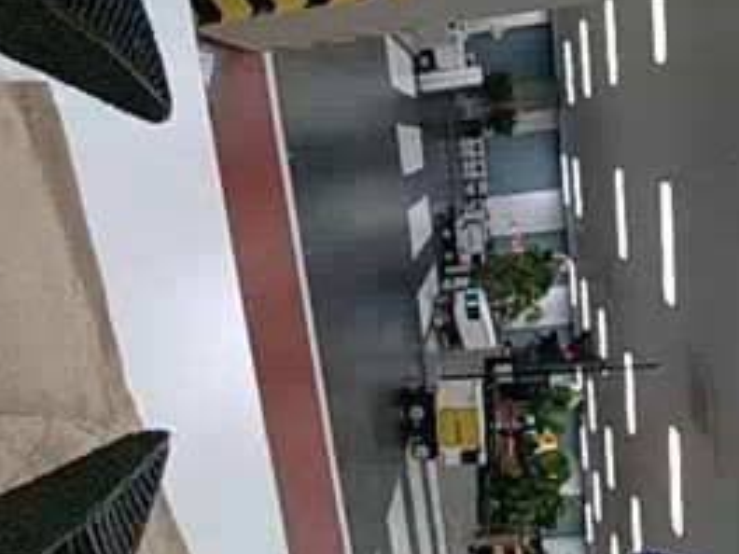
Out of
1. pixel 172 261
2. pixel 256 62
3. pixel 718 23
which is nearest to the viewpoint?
pixel 172 261

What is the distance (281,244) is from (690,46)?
13.212ft

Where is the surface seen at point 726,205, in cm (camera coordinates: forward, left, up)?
(434.8, -267.5, 53.6)

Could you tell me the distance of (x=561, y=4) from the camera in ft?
7.955

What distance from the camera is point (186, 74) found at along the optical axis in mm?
484

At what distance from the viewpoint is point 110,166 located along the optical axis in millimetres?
395

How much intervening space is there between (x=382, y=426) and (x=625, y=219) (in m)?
5.153

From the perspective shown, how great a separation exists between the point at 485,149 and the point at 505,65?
1700 mm

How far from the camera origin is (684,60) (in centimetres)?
503.5

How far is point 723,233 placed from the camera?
4.484 meters

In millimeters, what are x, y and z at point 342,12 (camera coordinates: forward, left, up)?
(2183, 93, 953)

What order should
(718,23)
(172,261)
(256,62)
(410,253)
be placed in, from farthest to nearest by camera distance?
(410,253) > (718,23) > (256,62) > (172,261)

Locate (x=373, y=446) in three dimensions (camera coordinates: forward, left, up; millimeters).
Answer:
(4347, -36, -1210)

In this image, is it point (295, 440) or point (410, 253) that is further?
point (410, 253)

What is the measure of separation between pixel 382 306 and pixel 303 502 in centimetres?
227.9

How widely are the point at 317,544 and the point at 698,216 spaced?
4.128 metres

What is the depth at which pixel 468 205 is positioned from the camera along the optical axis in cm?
1245.5

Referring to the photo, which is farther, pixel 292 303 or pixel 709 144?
pixel 709 144

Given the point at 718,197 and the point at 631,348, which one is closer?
the point at 718,197

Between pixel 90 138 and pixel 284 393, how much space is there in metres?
2.585

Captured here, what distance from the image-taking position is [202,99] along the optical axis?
0.506 m

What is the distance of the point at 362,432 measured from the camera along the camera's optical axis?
13.322 ft

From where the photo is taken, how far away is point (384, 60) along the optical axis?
6.222m
